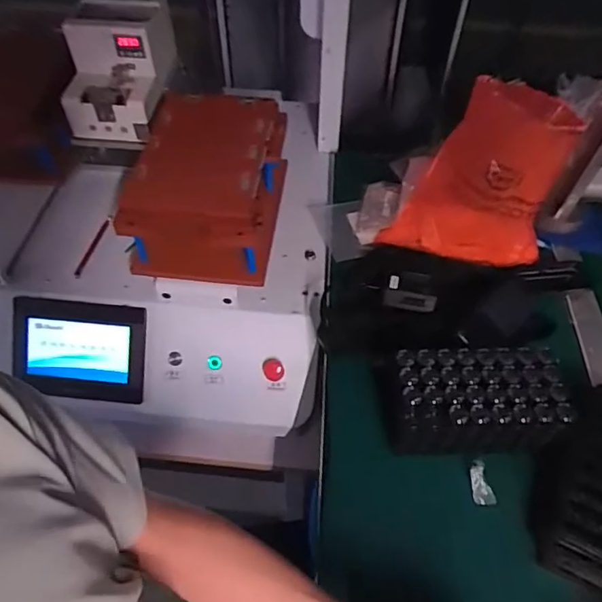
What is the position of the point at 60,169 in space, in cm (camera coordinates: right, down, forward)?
(-36.7, -20.1, 80.8)

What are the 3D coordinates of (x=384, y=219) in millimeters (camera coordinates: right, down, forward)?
(126, -123, 802)

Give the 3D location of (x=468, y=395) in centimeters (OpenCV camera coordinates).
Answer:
(18.5, 10.4, 58.3)

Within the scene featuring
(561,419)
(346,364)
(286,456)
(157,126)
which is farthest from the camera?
(286,456)

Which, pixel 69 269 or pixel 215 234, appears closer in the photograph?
pixel 215 234

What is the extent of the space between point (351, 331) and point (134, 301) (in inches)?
12.23

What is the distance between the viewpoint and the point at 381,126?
152.6 cm

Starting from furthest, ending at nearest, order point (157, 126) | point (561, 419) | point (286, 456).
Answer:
point (286, 456) > point (157, 126) > point (561, 419)

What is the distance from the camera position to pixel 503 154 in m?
0.67

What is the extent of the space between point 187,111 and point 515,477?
63.4 cm

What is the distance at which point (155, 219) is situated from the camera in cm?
65.2

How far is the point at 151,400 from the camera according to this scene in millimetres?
764

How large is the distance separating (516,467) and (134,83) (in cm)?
73.3

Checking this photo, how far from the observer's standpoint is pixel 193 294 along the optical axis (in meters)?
0.75

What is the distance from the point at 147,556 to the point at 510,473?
1.306 feet

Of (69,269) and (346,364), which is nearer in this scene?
(346,364)

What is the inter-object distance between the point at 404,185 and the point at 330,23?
0.854ft

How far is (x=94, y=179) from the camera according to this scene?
899 mm

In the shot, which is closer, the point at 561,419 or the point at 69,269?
the point at 561,419

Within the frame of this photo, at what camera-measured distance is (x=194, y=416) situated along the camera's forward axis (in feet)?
2.53

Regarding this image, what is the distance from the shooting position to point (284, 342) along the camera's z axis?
759 mm

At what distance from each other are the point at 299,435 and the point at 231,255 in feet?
0.98

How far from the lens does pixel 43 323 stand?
75.8 centimetres
